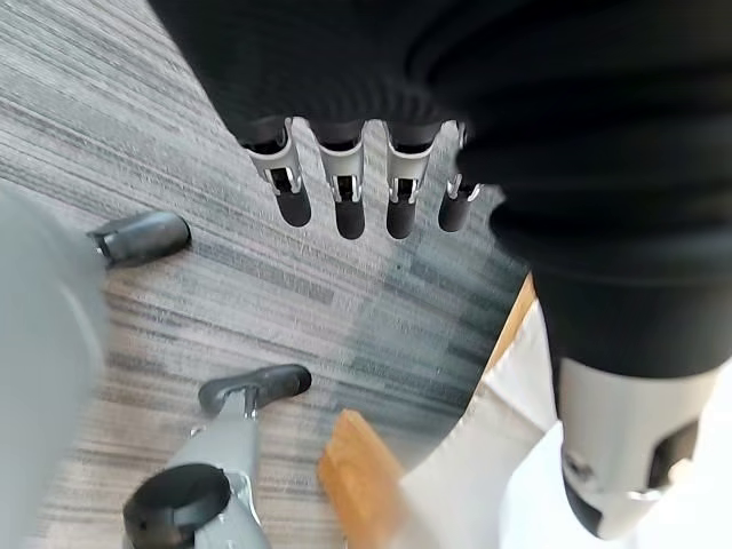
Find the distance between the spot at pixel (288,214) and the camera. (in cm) Close to 16.8 centimeters.
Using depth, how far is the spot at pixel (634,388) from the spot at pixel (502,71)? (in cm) Approximately 5.4 centimeters.
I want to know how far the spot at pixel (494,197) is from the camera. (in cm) 69.8 centimeters, roughly.
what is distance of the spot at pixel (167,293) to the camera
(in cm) 53.0 centimeters from the camera.
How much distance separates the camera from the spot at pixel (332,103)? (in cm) Its depth is about 7.3 centimeters.
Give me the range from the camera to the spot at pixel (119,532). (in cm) The depth is 58.0 centimeters.
